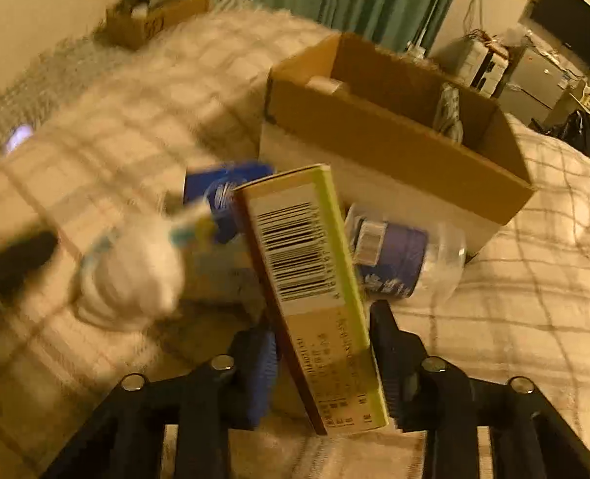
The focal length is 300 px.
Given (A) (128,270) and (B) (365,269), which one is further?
(B) (365,269)

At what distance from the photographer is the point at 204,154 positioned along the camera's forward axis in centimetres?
22.8

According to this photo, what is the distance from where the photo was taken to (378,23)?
1.827 m

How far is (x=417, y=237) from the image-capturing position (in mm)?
189

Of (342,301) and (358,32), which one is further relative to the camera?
(358,32)

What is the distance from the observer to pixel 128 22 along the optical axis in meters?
0.415

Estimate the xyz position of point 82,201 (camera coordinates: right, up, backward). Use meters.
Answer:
(-0.127, 0.020, -0.145)

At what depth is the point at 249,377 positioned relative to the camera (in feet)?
0.248

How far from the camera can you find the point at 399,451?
4.09 inches

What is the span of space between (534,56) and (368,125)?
2.026m

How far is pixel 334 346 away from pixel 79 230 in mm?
145

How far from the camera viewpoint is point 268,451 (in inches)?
4.34

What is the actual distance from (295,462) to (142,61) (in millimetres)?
425

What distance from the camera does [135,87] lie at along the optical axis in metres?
0.242

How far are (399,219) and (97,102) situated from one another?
29.6 centimetres

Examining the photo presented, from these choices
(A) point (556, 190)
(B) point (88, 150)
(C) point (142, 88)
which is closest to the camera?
(B) point (88, 150)

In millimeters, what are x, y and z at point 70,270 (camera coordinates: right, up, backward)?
(-117, -17, -124)

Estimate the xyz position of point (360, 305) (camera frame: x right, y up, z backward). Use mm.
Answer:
(20, -21, -93)

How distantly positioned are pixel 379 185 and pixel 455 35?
2289mm

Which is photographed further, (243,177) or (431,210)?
(431,210)

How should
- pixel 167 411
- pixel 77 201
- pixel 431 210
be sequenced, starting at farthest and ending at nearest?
1. pixel 431 210
2. pixel 77 201
3. pixel 167 411

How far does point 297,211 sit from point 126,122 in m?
0.193

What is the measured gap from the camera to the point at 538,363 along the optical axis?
124 millimetres
